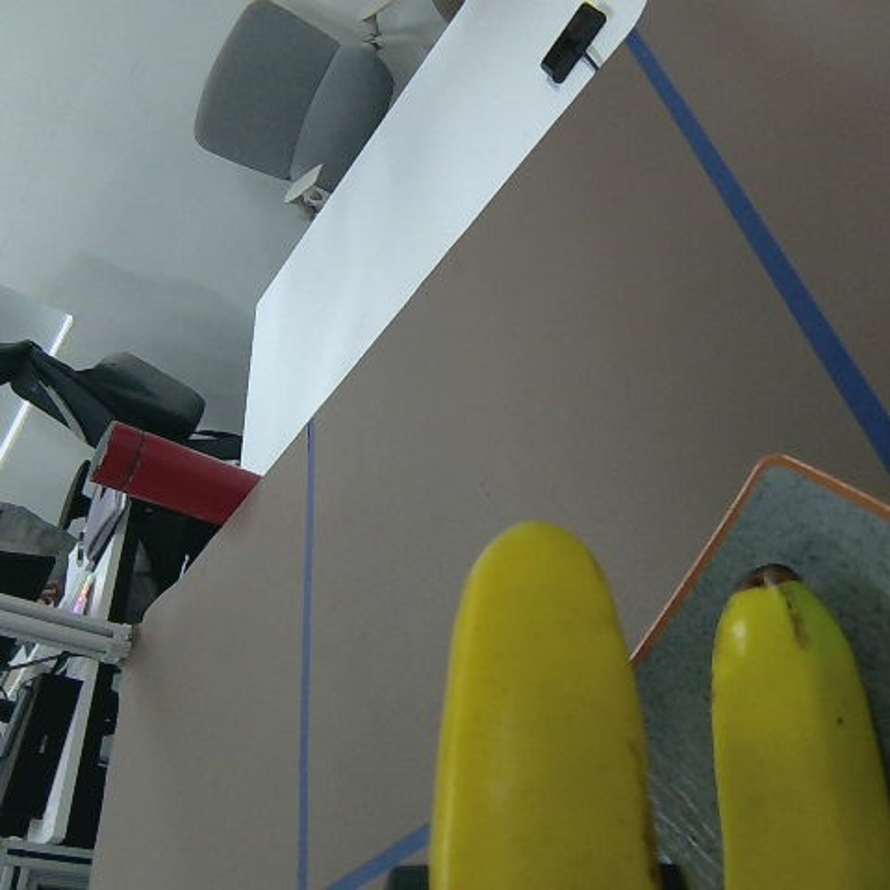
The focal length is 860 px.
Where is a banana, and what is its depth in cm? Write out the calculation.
Pixel: (798, 764)
Endpoints: (714, 738), (871, 724)
Apparent size = √((871 - 714)² + (738 - 724)²) = 158 px
Physical size ≈ 3.7 cm
Distance from the camera = focal length × physical size / apparent size = 860 × 3.7 / 158 = 20.1 cm
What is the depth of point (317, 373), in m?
1.109
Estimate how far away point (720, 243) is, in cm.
40.4
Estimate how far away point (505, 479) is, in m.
0.478
